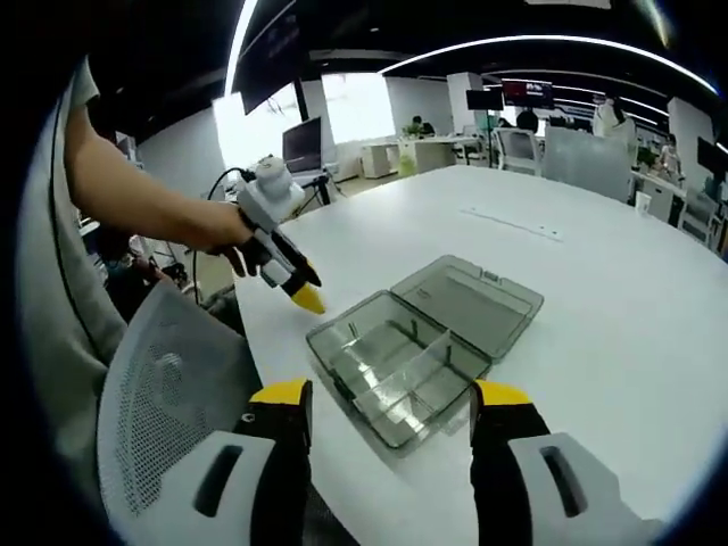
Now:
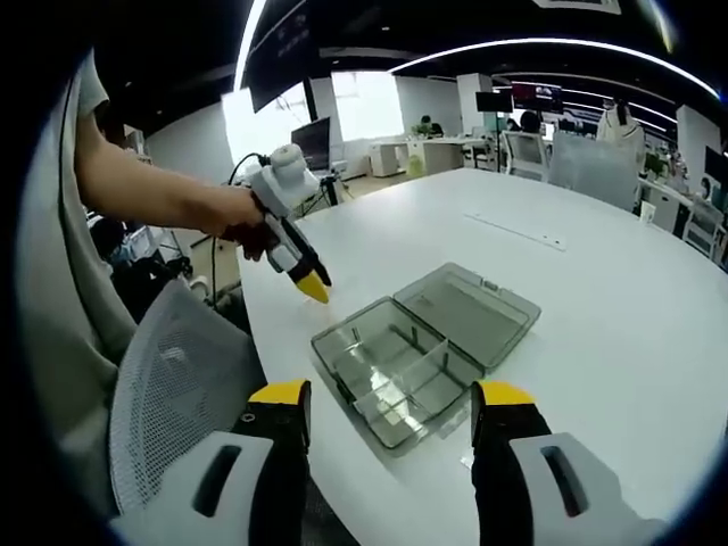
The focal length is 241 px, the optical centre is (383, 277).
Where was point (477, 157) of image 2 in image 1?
[468, 156]
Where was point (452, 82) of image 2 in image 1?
[442, 81]
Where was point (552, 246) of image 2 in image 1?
[549, 237]
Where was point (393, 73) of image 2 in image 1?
[383, 74]
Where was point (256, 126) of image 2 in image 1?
[247, 129]
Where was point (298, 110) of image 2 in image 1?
[289, 113]
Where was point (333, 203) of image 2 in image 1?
[326, 202]
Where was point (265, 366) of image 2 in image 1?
[258, 368]
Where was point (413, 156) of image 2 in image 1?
[404, 156]
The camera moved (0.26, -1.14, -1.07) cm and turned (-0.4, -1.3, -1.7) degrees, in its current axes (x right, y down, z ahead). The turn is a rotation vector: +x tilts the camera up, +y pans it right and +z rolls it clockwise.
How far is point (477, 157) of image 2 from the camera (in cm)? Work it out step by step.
Same point in image 1: (468, 156)
Lens distortion: too large to triangulate
Depth by eye ≈ 388.7 cm
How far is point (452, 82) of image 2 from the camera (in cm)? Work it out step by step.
Same point in image 1: (442, 81)
Lens distortion: too large to triangulate
Depth by eye ≈ 469.4 cm
